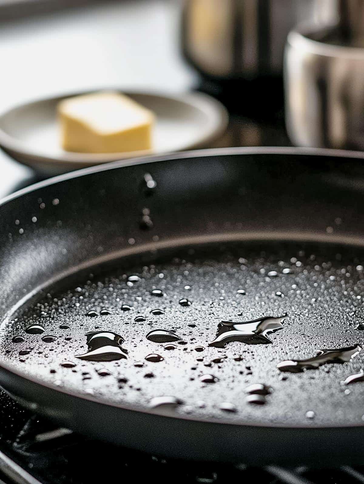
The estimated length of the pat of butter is 7.0 centimetres.
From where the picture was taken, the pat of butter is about 81.3 centimetres away.
